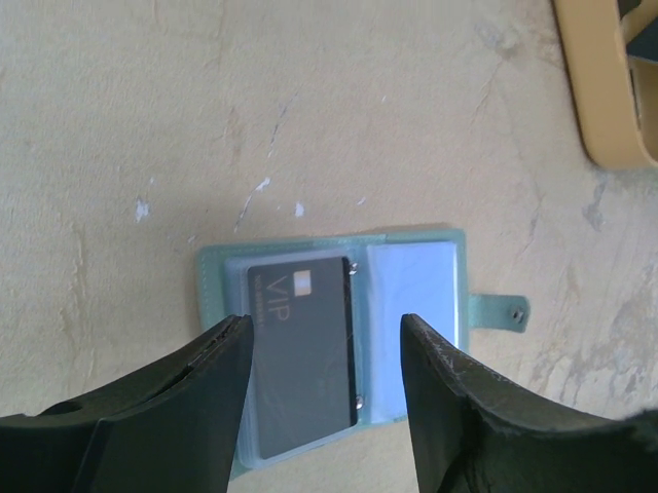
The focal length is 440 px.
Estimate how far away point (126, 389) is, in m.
0.081
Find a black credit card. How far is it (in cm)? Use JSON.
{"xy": [297, 290], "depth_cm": 20.0}
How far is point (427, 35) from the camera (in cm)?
25.9
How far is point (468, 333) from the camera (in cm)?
27.2
